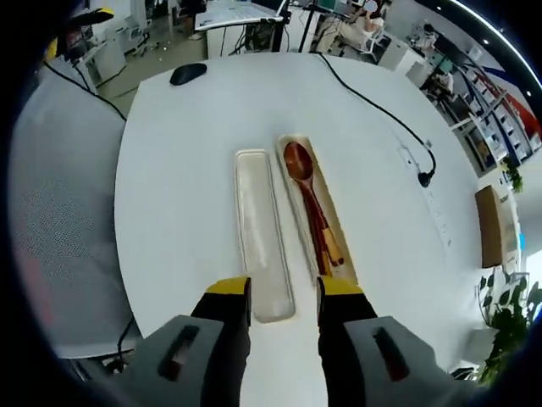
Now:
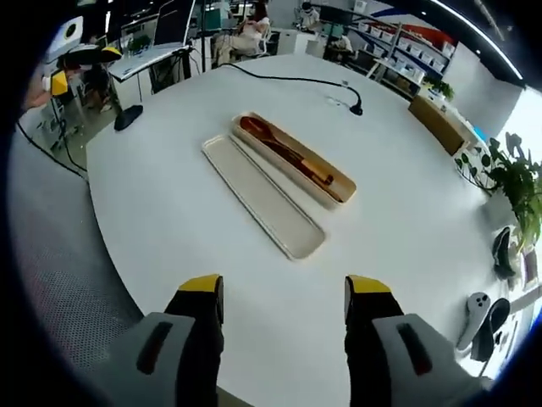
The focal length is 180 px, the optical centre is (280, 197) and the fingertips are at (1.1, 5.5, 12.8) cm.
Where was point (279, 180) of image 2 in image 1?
[287, 231]
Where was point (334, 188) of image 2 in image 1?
[335, 273]
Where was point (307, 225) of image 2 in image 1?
[285, 296]
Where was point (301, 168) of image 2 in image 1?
[316, 235]
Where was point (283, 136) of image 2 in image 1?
[321, 187]
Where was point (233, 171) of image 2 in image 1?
[248, 204]
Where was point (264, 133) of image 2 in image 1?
[303, 174]
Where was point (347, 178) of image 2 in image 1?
[354, 270]
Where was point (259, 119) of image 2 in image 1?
[307, 152]
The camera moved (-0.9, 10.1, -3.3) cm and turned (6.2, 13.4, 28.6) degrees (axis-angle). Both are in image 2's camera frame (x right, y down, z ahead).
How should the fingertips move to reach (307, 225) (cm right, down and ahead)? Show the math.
In image 1: (285, 296)
Lens distortion: too large to triangulate
Estimated depth ~ 22.4 cm
Right of the camera = (x - centre x) * depth / focal length = (307 - 280) * 22.4 / 180 = 3.4 cm
Down from the camera = (y - centre y) * depth / focal length = (225 - 197) * 22.4 / 180 = 3.5 cm
Offset = (right, down, depth) - fingertips = (3.4, 3.5, 22.4) - (1.1, 5.5, 12.8) = (2.3, -2.0, 9.6) cm
Would the fingertips close on that exact spot? no
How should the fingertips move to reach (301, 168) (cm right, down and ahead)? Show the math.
In image 1: (316, 235)
Lens distortion: small
With the camera's turn undone = (316, 235) rotated by (-6.2, -13.4, -28.6) degrees = (294, 242)
Shift in y = 242 - 168 = 74 px
Pixels from centre = 242 - 197 = 45 px
Depth = (focal length * move down - pixels from centre * move ahead) / shift = (180 * 10.1 - 45 * (-3.3)) / 74 = (1818 - (-148.5)) / 74 = 1966.5 / 74 = 26.6 cm
Right of the camera = (x - centre x) * depth / focal length = (301 - 280) * 26.6 / 180 = 3.1 cm
Down from the camera = (y - centre y) * depth / focal length = (168 - 197) * 26.6 / 180 = -4.3 cm
Offset = (right, down, depth) - fingertips = (3.1, -4.3, 26.6) - (1.1, 5.5, 12.8) = (2.0, -9.8, 13.8) cm
Would the fingertips close on that exact spot? no
